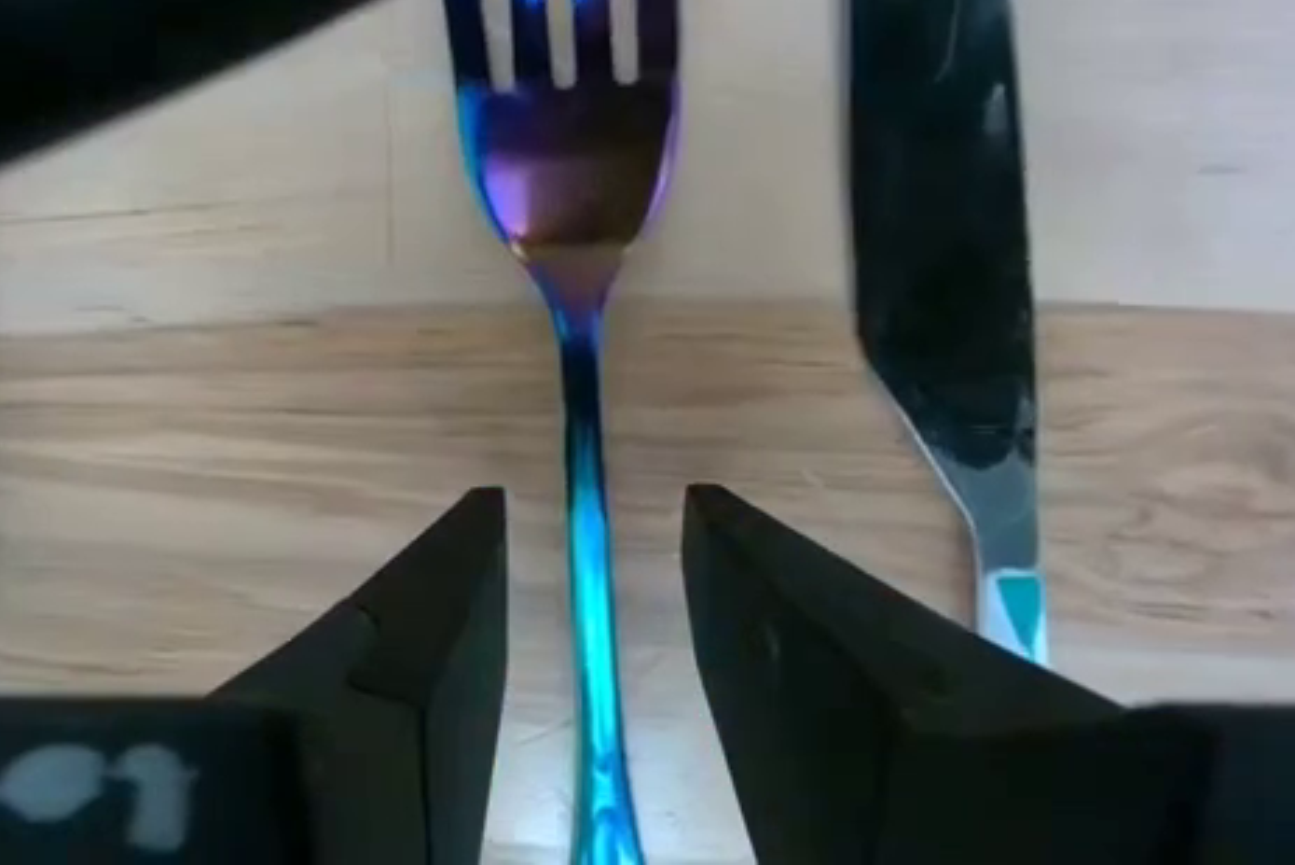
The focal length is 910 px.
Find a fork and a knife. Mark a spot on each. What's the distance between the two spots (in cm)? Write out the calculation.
Fork: pixel (566, 146), depth ~ 10.2 cm
Knife: pixel (941, 244), depth ~ 10.6 cm
Gap across the image ~ 4.5 cm
Depth gap = 10.6 - 10.2 = 0.4 cm
Distance = sqrt(gap across the image**2 + depth gap**2) = sqrt(4.5**2 + 0.4**2) = 4.5 cm
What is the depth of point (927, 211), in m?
0.105
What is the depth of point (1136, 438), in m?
0.113
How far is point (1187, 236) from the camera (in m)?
0.103
